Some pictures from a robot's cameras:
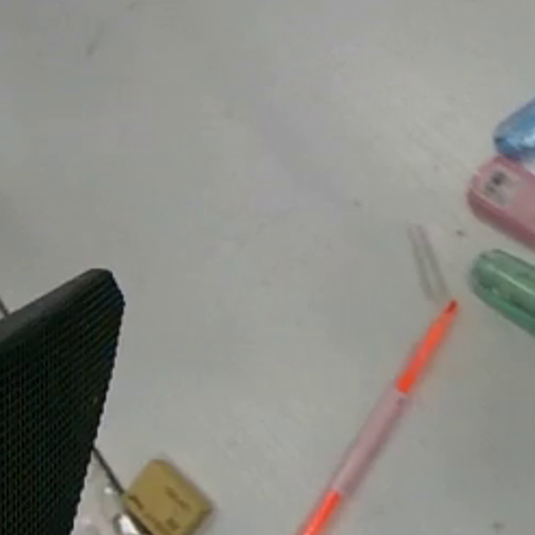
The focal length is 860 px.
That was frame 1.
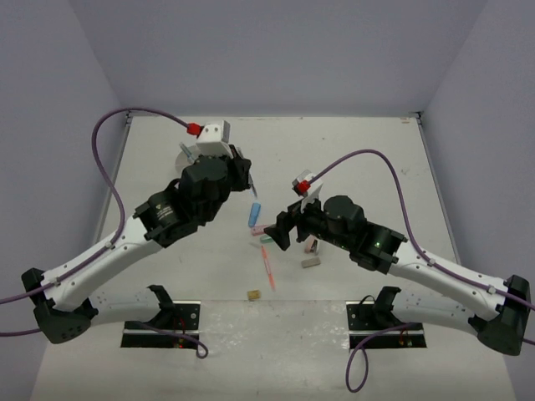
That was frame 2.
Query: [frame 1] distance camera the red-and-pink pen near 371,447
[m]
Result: 0.358
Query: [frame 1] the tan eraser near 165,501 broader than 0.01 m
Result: Yes
